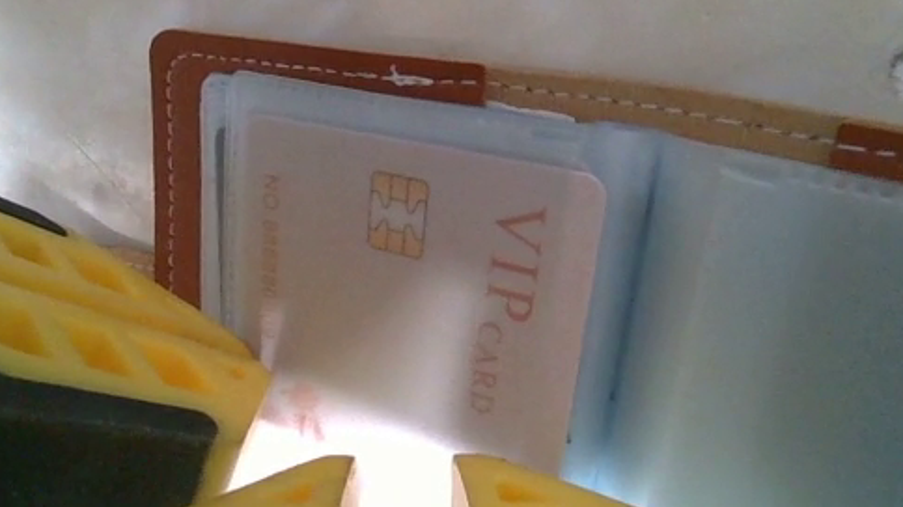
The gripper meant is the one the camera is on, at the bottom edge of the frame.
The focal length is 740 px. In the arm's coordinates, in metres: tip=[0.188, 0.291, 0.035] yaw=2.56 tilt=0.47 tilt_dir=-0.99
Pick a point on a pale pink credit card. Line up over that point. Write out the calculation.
Pale pink credit card: pixel (422, 299)
Spot straight below the gripper: (448, 432)
Offset right in the image: about -0.005 m
Offset up in the image: about 0.020 m
Image right, in the arm's axes = (cos(yaw), sin(yaw)) = (cos(2.56), sin(2.56)) = (-0.836, 0.549)
Image up, in the arm's axes = (-sin(yaw), cos(yaw)) = (-0.549, -0.836)
Move = offset right * image right + offset up * image up = -0.005 * (-0.836, 0.549) + 0.020 * (-0.549, -0.836) = (-0.007, -0.019) m
Goal = tip + move = (0.188, 0.291) + (-0.007, -0.019) = (0.181, 0.272) m
Distance to move = sqrt((-0.007)^2 + (-0.019)^2) = 0.02025 m
Lined up already (within 0.02 m)? 0.02025 >= 0.02, so no
